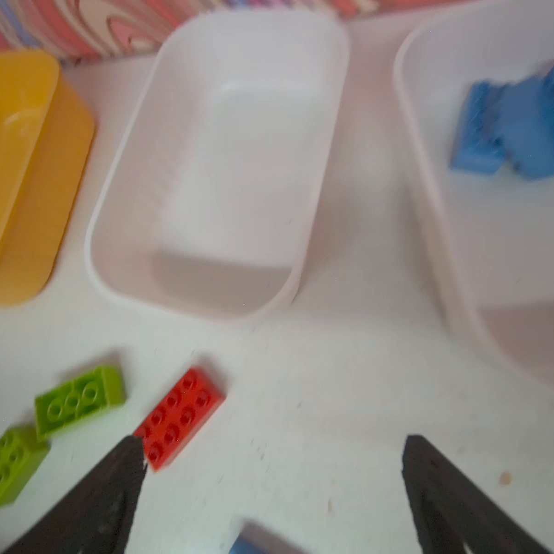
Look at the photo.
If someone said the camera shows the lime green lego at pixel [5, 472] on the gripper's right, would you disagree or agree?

disagree

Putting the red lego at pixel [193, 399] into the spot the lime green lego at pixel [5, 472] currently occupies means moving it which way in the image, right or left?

left

